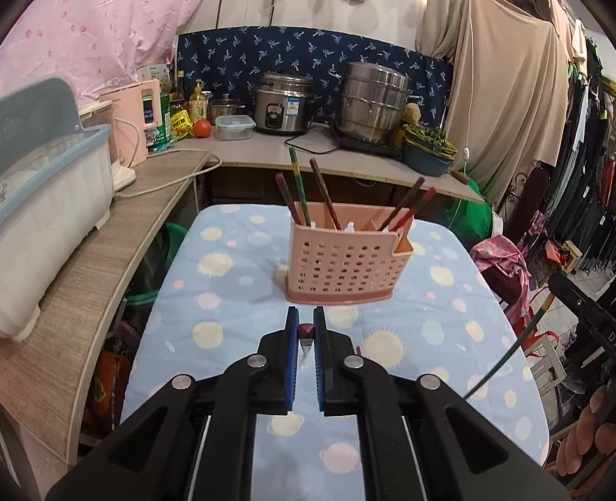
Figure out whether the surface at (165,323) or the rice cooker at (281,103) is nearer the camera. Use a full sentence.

The nearer to the camera, of the rice cooker at (281,103) and the surface at (165,323), is the surface at (165,323).

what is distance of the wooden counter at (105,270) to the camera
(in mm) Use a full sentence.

The wooden counter at (105,270) appears at a camera distance of 282 millimeters.

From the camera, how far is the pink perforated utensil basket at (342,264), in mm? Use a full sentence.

The pink perforated utensil basket at (342,264) has a depth from the camera of 334 millimeters.

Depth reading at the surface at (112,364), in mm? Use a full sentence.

From the viewpoint of this photo, the surface at (112,364) is 317 millimeters away.

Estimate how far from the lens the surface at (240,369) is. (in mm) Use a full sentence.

From the lens, the surface at (240,369) is about 70 millimeters away.

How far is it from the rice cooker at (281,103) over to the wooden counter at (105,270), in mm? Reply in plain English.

Straight-line distance, the rice cooker at (281,103) to the wooden counter at (105,270): 837 millimeters.

